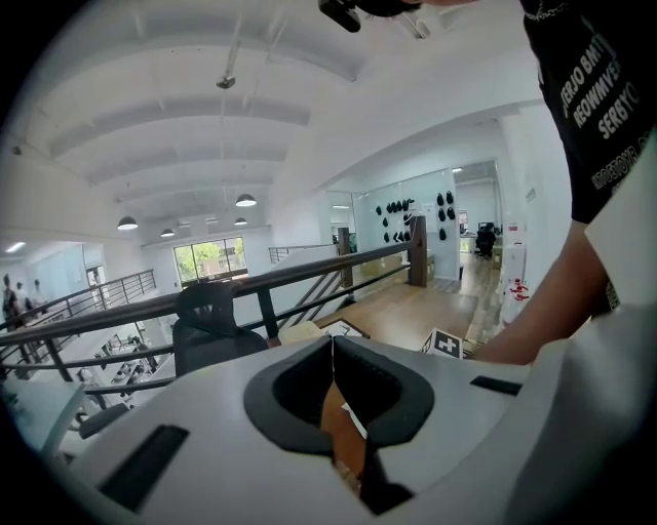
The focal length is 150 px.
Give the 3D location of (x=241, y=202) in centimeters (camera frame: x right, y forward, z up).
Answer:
(-209.8, 328.9, 141.5)

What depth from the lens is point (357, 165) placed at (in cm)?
210.9

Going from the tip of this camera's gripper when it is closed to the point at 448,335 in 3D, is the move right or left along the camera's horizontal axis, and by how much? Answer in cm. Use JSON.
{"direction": "right", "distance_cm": 22.2}

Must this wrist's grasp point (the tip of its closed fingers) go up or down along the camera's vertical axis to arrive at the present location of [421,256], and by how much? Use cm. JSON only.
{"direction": "up", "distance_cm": 10.5}

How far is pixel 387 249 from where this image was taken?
1.242 metres

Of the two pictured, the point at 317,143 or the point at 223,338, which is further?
the point at 317,143

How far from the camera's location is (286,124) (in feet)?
8.523

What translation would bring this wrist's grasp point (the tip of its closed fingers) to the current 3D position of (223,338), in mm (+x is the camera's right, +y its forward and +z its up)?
(-337, 286, -187)

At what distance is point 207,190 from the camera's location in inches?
167.88

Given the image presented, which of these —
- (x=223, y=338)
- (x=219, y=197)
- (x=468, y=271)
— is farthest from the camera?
(x=219, y=197)

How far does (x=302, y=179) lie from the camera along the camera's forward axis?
10.871 ft

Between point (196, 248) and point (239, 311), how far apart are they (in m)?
5.043

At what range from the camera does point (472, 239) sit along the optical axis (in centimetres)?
458.6

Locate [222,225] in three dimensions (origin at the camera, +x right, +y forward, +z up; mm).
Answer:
(-4001, 5036, 1363)

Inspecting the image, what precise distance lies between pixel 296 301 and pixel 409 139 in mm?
2629

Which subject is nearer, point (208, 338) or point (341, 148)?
point (208, 338)

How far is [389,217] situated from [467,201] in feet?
12.577

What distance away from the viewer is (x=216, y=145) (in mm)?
2562

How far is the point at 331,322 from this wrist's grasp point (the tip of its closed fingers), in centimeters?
67.0

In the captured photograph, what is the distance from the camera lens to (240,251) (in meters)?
5.714

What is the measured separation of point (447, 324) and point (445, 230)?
3.065m

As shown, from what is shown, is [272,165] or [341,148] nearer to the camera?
[341,148]

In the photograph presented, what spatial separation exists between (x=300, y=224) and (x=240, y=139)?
2558 mm

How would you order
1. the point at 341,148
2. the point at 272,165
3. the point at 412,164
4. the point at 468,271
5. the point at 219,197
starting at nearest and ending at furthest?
the point at 341,148
the point at 412,164
the point at 468,271
the point at 272,165
the point at 219,197

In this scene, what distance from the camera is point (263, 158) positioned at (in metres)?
3.492

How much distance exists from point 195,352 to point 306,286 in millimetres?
2008

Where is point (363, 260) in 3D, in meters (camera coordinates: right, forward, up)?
(0.237, 1.055, 0.004)
